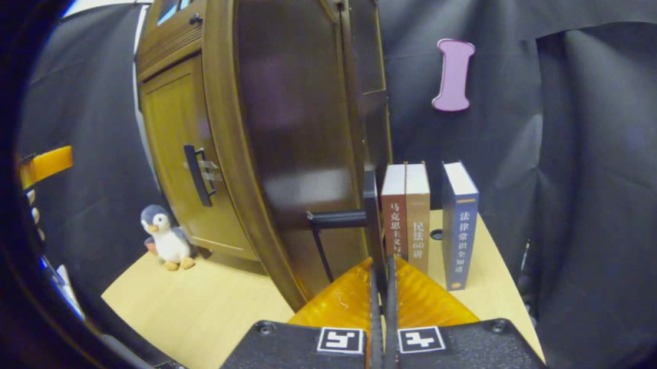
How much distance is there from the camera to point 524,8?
0.412 m

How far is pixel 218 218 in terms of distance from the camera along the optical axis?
0.521 meters

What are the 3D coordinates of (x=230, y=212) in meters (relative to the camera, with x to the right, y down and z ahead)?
(-0.211, 0.071, 0.493)

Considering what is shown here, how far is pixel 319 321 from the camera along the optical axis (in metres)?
0.082

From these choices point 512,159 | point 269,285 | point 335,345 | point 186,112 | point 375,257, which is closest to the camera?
point 335,345

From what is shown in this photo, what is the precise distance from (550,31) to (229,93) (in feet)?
2.772

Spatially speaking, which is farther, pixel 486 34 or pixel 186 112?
pixel 486 34

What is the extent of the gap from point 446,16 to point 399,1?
0.601 ft

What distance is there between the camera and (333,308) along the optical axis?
91 millimetres

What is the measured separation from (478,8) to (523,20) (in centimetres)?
18.1

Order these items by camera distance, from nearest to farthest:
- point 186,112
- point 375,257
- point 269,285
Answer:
point 375,257 < point 186,112 < point 269,285

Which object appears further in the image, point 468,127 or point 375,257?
point 468,127

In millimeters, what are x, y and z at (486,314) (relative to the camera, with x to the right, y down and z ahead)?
(275, 295, 330)

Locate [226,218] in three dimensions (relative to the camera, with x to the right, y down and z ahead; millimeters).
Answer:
(-231, 87, 509)

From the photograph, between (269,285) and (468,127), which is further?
(468,127)

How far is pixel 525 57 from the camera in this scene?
56.4 centimetres

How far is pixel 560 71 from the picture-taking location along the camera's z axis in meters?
0.409

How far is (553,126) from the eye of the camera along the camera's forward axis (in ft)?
1.757

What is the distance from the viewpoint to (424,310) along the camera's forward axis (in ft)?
0.260

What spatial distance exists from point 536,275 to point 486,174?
0.548 m

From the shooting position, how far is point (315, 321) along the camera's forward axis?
0.270ft

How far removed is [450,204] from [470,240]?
0.082m

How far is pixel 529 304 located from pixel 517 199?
1.808 feet
